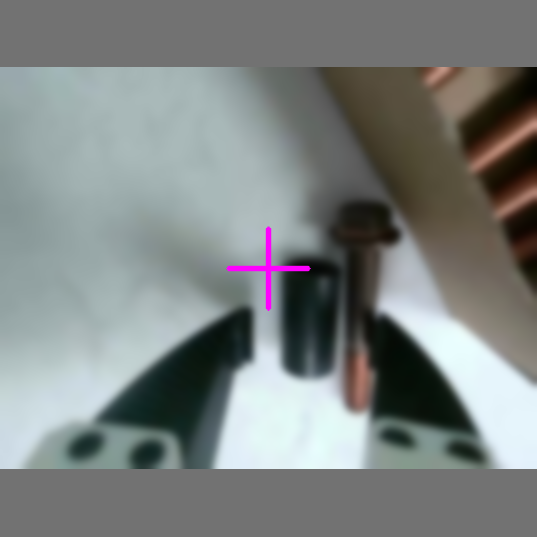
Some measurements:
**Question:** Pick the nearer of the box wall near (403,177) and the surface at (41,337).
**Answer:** the box wall near (403,177)

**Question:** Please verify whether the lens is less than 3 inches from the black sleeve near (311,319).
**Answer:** no

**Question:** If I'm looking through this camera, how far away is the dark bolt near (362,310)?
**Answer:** 4.7 inches

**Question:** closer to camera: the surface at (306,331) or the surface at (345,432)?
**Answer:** the surface at (306,331)

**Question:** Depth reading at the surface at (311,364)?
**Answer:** 4.8 inches

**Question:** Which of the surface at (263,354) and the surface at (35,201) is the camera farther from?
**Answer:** the surface at (263,354)

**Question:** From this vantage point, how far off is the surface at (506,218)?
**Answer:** 4.7 inches

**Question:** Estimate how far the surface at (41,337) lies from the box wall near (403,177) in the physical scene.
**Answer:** 4.9 inches

